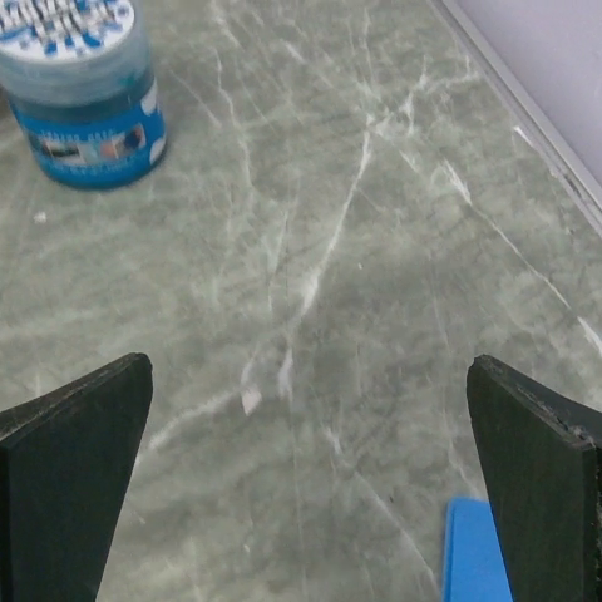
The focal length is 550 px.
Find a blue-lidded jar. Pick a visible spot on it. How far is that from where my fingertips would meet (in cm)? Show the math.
Where the fingertips would meet: pixel (309, 367), depth ≈ 14.9 cm
Blue-lidded jar: pixel (68, 47), depth ≈ 21.1 cm
Forward = object depth − fingertip depth = 21.1 − 14.9 = 6.2 cm
Right of the fingertips ≈ -9.7 cm
Down from the fingertips ≈ -11.7 cm
Straight-line distance = √(forward² + right² + down²) = √(6.2² + (-9.7)² + (-11.7)²) = 16.4 cm
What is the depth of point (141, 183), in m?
0.268
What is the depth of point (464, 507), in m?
0.200
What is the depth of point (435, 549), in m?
0.193
